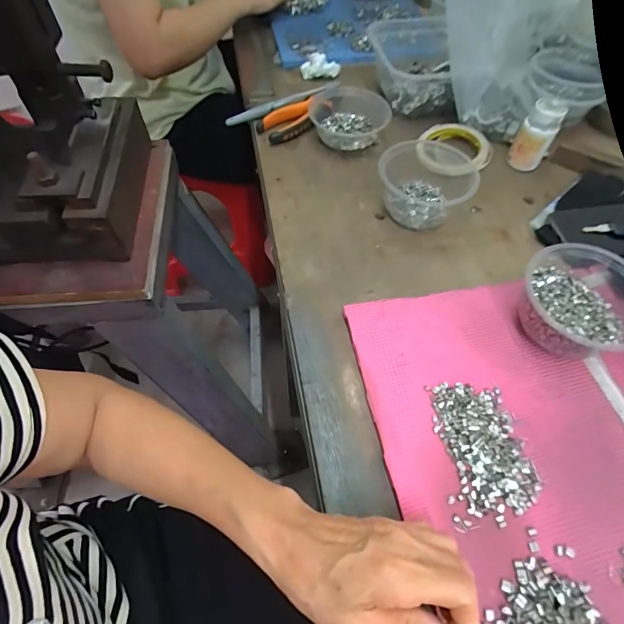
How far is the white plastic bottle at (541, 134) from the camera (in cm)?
53.0
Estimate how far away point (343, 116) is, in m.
0.557
